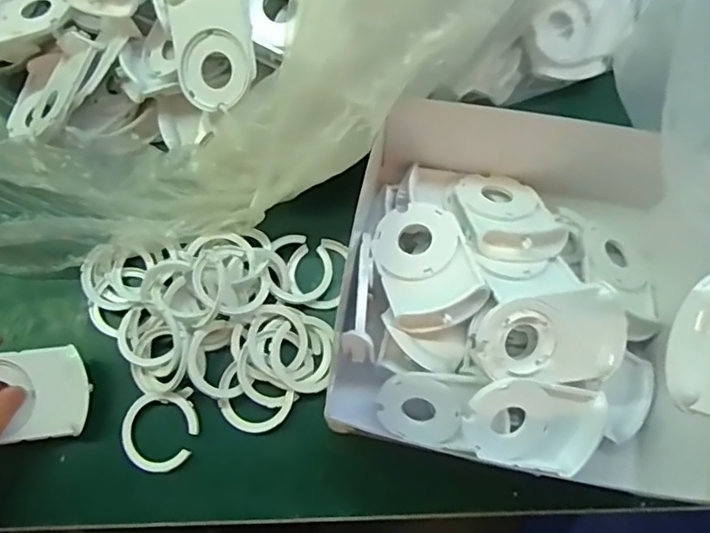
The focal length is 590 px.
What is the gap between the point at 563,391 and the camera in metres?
0.346

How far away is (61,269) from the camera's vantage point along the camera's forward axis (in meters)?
0.413

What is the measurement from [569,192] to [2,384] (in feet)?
1.323

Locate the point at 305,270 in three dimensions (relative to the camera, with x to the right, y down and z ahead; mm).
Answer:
(-36, 3, 428)

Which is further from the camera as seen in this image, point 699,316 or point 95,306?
point 95,306

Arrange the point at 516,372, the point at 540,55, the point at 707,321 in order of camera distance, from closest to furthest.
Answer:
the point at 707,321 → the point at 516,372 → the point at 540,55

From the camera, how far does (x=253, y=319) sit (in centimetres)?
39.2

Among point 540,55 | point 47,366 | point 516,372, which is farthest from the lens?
point 540,55

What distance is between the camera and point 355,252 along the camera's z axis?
0.370 metres

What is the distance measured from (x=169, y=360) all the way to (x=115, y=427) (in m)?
0.058

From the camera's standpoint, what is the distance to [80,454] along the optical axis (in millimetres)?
380

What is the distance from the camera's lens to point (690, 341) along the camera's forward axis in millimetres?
250

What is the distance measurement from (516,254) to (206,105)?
227 mm

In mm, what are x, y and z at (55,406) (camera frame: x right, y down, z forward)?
(-193, 90, 372)

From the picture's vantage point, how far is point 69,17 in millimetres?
435

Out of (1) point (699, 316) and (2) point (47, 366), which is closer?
(1) point (699, 316)

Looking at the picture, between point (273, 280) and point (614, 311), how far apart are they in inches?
8.55

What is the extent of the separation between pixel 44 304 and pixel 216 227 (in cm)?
14.9

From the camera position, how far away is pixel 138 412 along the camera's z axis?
15.27 inches

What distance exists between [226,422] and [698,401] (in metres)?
0.271

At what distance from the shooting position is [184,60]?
39.1cm

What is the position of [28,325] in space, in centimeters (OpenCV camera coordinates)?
(-23.3, 4.2, 41.2)

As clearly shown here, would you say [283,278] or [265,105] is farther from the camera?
[283,278]
